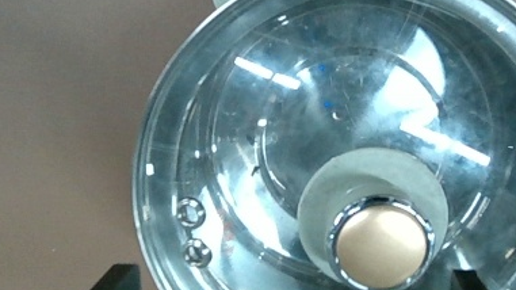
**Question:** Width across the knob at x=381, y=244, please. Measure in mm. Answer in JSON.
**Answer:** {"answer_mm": 61}

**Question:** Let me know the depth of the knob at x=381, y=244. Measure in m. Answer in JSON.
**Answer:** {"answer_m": 0.214}

